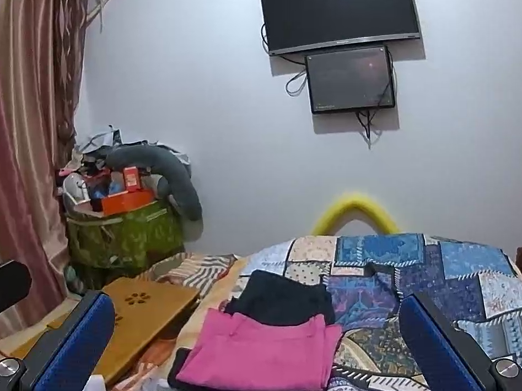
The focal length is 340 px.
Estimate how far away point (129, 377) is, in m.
0.654
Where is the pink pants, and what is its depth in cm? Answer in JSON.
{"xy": [265, 352], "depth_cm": 51.9}
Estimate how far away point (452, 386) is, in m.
0.071
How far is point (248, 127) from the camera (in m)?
1.733
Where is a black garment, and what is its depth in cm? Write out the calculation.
Position in the image: (285, 297)
Endpoints: (241, 292), (334, 313)
Size in the image = √((334 − 241)² + (313 − 292)²) = 95 px
Real size ≈ 19.4 cm
Distance from the camera = focal length × real size / size in the image = 340 × 19.4 / 95 = 69.4 cm
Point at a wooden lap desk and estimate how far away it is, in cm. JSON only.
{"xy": [141, 321], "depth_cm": 82.3}
